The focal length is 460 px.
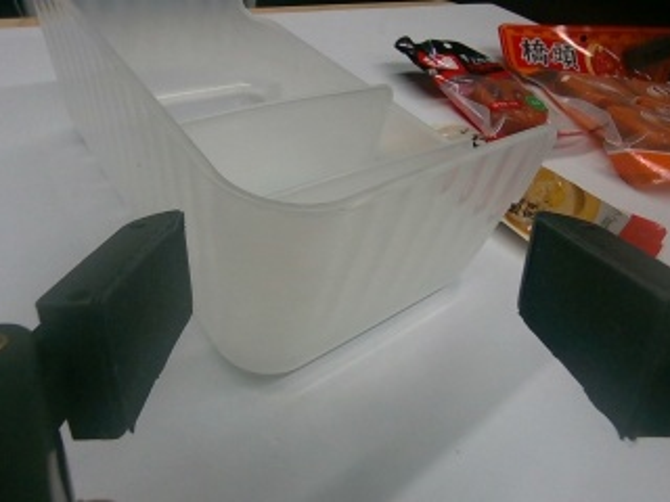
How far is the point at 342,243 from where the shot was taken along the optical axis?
115mm

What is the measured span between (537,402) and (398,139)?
140 mm

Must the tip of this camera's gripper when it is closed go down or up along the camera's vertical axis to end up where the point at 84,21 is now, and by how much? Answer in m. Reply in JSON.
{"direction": "up", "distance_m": 0.081}

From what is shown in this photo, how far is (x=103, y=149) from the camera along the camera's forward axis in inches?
8.24

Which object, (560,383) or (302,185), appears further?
(302,185)

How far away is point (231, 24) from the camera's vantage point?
29.2 cm

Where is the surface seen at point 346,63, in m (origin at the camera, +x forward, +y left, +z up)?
(0.403, -0.010, 0.166)

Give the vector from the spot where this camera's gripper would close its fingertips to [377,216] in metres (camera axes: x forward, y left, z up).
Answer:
(0.004, -0.003, 0.011)

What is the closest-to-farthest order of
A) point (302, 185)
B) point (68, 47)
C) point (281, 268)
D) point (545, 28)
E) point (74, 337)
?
point (74, 337), point (281, 268), point (68, 47), point (302, 185), point (545, 28)

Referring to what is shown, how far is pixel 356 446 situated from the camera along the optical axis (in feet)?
0.517

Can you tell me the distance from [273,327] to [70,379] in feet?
0.240

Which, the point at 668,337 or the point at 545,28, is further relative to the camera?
the point at 545,28

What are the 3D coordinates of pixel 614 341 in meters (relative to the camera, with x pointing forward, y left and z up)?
(0.077, -0.047, -0.015)

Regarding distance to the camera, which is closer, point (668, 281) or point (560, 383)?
point (668, 281)

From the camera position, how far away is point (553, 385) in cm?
19.1

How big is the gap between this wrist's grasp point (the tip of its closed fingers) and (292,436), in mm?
79

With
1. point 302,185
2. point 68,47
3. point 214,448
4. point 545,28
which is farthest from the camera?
point 545,28

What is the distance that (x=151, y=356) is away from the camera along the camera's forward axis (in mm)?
81

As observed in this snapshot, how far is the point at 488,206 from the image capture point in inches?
6.64

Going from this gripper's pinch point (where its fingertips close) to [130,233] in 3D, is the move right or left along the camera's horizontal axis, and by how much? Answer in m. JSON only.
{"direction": "left", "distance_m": 0.047}

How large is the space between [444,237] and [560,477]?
0.095 metres

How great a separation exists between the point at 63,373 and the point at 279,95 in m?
0.273

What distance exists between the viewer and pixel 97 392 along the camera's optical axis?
0.069 meters

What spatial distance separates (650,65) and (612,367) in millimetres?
536

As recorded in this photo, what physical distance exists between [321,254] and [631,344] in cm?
6.6

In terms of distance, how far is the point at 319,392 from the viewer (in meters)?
0.170

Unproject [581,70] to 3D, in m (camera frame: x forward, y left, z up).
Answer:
(0.475, -0.256, 0.189)
